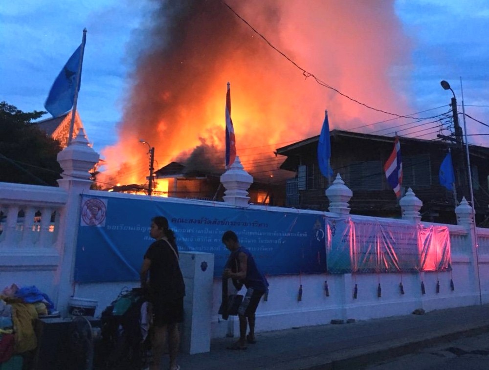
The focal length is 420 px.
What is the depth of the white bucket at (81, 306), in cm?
484.8
